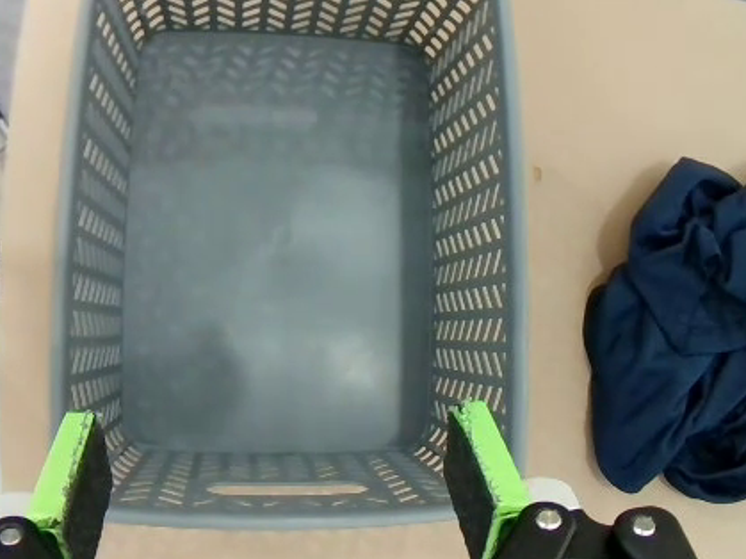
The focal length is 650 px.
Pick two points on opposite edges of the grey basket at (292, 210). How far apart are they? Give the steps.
Physical size: about 22.4 cm
Opposite edges: (59, 222), (522, 222)
Size in pixels = 522 - 59 = 463 px
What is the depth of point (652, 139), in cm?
46.6
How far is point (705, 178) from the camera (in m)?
0.414
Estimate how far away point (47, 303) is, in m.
0.399
